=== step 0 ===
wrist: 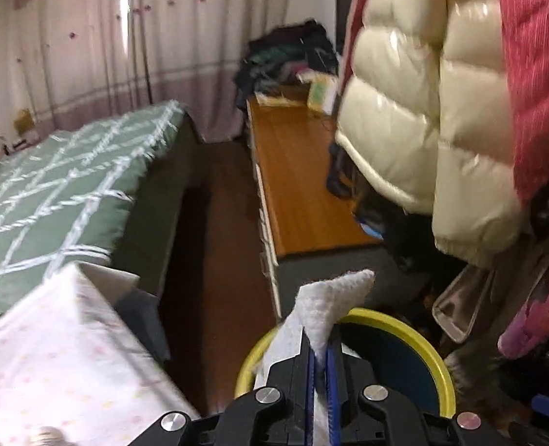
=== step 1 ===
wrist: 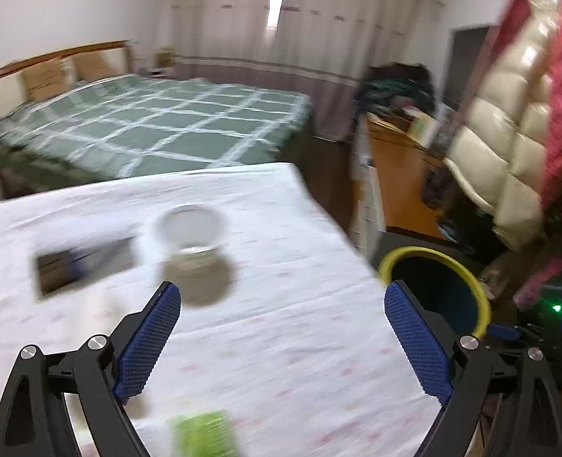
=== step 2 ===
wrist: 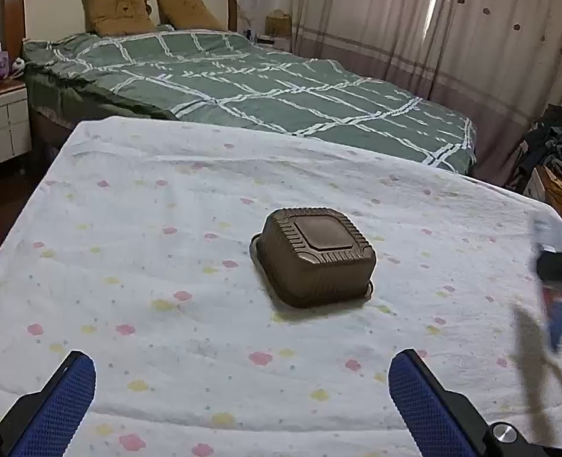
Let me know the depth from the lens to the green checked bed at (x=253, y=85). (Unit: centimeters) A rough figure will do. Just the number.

142

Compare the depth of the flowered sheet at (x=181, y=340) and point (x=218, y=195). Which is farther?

point (x=218, y=195)

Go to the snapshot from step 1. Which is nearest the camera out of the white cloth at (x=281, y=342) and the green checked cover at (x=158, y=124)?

white cloth

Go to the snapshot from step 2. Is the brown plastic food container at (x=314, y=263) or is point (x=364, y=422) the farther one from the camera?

brown plastic food container at (x=314, y=263)

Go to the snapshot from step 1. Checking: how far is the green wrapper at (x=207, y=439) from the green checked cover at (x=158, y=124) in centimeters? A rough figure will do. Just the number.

139

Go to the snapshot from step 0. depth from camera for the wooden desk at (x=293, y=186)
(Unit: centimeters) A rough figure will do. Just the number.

87

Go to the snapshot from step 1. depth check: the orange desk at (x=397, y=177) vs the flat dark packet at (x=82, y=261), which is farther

orange desk

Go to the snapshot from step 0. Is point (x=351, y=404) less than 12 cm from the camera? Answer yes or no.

yes

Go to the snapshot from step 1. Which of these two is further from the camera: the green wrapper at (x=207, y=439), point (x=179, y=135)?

point (x=179, y=135)

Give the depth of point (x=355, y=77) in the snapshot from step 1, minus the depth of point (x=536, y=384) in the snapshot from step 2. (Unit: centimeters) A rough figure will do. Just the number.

236

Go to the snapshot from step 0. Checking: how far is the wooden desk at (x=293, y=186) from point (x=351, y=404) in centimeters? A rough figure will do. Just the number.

81

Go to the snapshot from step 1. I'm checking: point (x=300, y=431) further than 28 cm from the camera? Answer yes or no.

no

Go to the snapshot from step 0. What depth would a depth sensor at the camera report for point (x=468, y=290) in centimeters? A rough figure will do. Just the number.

33

